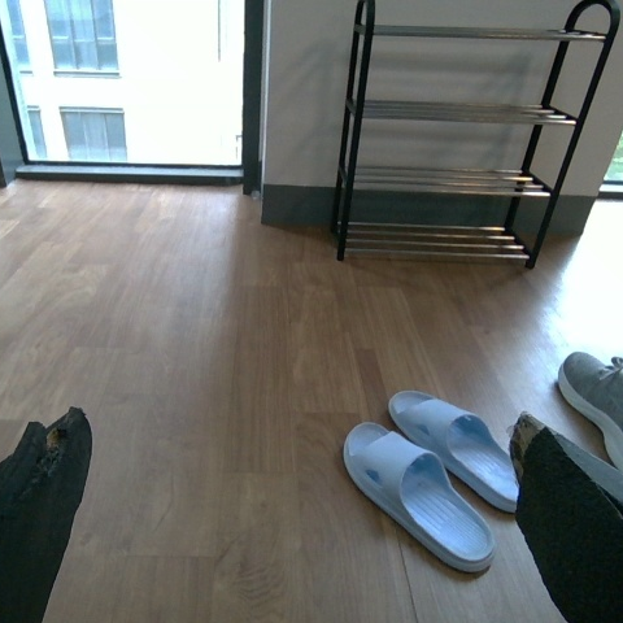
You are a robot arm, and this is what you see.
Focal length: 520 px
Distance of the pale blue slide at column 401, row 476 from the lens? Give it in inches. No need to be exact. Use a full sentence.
Relative to the camera, the pale blue slide at column 401, row 476 sits at a depth of 26 inches.
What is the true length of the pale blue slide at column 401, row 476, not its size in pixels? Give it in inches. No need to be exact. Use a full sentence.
The longest side of the pale blue slide at column 401, row 476 is approximately 9 inches.
